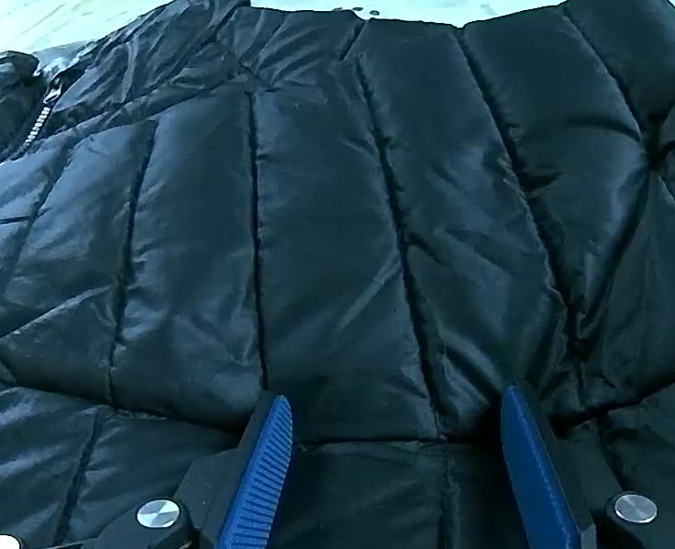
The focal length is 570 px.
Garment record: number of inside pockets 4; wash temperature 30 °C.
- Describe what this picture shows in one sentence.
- A dark quilted puffer jacket is spread out on a pale surface, with the two blue-padded jaws of a gripper reaching over it from the bottom of the view.
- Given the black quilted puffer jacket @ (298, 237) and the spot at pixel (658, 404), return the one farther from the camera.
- the black quilted puffer jacket @ (298, 237)
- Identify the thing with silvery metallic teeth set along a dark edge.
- It is a zipper.
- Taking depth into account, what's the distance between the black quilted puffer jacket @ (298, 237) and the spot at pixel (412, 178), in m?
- 0.03 m
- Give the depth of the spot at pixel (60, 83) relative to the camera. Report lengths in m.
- 0.25 m
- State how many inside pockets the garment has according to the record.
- The garment has 4 inside pockets.
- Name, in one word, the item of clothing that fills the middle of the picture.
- Jacket
